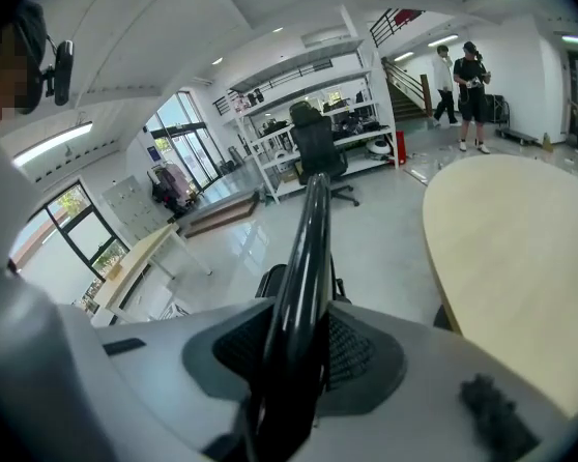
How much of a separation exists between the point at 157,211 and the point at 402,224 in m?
4.416

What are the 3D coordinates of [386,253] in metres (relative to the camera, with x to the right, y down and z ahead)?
(0.754, 0.179, 1.074)

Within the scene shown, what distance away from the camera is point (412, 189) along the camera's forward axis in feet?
4.779

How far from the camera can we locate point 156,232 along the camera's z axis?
144.2 centimetres

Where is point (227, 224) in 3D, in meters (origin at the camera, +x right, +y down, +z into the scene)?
(-1.106, -0.115, 2.709)

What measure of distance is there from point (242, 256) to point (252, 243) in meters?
0.207

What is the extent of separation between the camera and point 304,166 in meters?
1.824

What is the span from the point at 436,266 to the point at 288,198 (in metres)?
2.392

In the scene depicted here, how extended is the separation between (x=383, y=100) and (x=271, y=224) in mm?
2347

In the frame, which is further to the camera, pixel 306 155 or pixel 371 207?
pixel 306 155

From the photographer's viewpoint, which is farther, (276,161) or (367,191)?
(276,161)

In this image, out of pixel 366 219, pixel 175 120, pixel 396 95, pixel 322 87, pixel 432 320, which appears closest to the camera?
pixel 432 320

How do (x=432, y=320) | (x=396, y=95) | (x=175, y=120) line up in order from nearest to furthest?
(x=432, y=320) → (x=396, y=95) → (x=175, y=120)

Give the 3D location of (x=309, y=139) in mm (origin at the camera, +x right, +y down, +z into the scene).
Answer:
(231, -1093, 1675)

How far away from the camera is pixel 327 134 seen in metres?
1.595

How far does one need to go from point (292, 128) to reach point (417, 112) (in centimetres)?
454.7

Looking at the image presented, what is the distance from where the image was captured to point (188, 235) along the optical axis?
121.29 inches

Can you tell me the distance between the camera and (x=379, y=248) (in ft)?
3.744

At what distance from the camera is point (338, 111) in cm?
156.6

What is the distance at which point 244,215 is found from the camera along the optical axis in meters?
2.578

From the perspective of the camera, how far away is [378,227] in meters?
1.295

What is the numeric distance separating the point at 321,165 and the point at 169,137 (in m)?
5.550

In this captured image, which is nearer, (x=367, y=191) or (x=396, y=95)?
(x=367, y=191)
